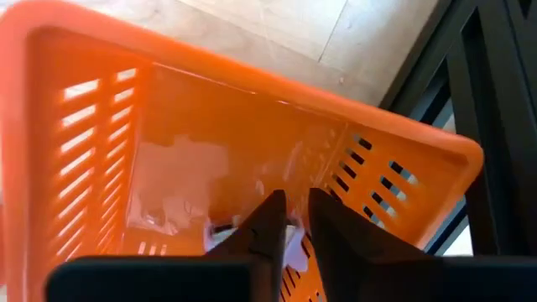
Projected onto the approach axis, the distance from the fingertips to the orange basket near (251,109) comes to 2.4 cm.
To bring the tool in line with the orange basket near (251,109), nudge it left.
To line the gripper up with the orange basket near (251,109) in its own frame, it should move 1.9 cm to the left and 3.1 cm up.
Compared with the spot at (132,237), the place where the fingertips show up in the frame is higher.
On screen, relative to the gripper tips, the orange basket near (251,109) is higher.
